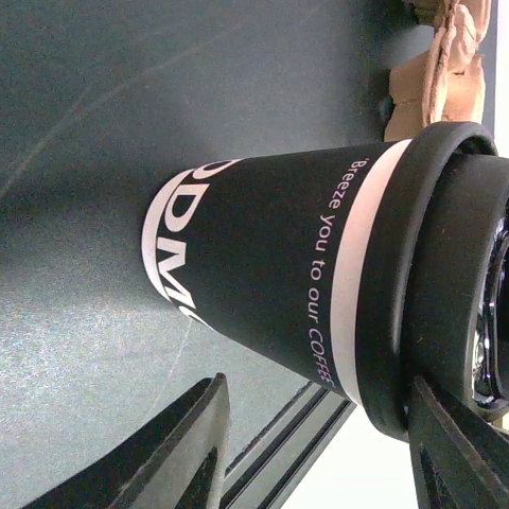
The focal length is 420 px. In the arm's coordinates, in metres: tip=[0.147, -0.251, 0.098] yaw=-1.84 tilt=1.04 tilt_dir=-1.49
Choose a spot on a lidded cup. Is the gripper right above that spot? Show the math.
Lidded cup: at (263, 281)
Spot straight below the gripper: (98, 330)
Gap right in the picture: about 0.009 m
Gap up in the picture: about 0.024 m
Picture right, in the arm's axes = (cos(yaw), sin(yaw)) = (cos(-1.84), sin(-1.84)) = (-0.266, -0.964)
Picture up, in the arm's axes = (-sin(yaw), cos(yaw)) = (0.964, -0.266)
Move = gap right * picture right + gap up * picture up = 0.009 * (-0.266, -0.964) + 0.024 * (0.964, -0.266) = (0.021, -0.015) m
New position = tip + move = (0.147, -0.251) + (0.021, -0.015) = (0.168, -0.266) m
Length of the move = sqrt(0.021^2 + (-0.015)^2) = 0.026 m
Lined up (within 0.02 m)? 0.026 >= 0.02, so no
